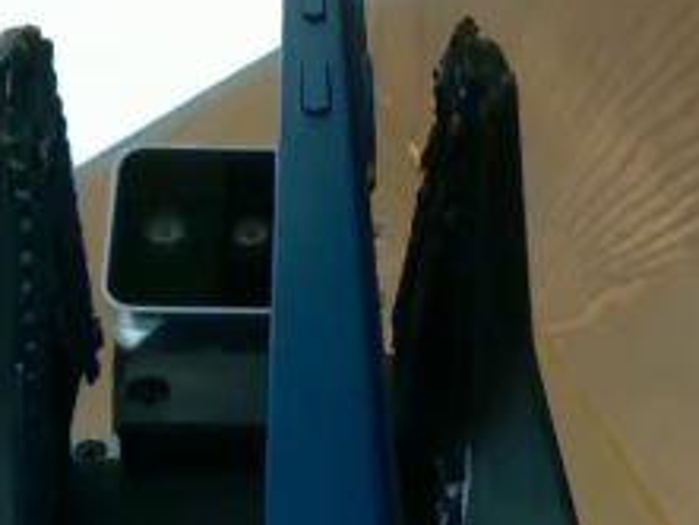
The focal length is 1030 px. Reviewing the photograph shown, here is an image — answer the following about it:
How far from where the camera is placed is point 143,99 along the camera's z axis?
0.856 metres

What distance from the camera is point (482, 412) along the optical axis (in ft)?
0.404

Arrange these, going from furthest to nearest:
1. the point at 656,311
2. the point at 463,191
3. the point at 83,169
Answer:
the point at 83,169 > the point at 656,311 > the point at 463,191

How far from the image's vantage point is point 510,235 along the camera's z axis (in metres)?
0.121

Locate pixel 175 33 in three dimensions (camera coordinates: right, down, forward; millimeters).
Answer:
(-134, -175, 787)

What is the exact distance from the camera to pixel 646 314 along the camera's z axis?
61.4 cm

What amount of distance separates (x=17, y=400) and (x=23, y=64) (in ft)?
0.132

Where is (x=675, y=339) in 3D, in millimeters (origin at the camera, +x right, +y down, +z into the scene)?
(186, 45, 594)

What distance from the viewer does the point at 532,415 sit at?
12.4 centimetres

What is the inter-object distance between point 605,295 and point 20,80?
0.580 metres

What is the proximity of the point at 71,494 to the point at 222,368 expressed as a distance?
3.9 cm

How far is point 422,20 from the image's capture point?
69.8 cm

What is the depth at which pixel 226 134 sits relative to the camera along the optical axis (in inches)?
35.58

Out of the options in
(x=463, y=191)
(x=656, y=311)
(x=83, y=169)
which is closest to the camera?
(x=463, y=191)

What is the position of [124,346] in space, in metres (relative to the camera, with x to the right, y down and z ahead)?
(-0.043, 0.016, 0.193)

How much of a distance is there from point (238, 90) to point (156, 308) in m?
0.734

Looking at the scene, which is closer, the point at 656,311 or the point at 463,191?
the point at 463,191

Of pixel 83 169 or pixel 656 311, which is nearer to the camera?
pixel 656 311

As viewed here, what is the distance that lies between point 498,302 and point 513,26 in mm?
457

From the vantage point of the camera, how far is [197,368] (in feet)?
0.619

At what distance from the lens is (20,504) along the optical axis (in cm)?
12.2
